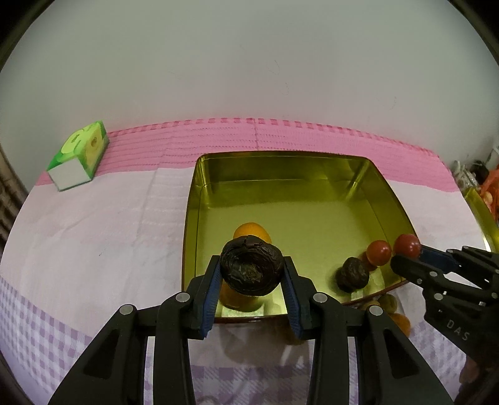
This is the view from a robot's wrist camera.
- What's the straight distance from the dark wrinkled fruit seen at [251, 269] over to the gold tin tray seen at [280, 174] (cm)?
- 17.2 cm
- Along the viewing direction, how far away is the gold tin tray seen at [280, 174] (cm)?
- 24.9 cm
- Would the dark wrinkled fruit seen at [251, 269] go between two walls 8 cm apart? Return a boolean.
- true
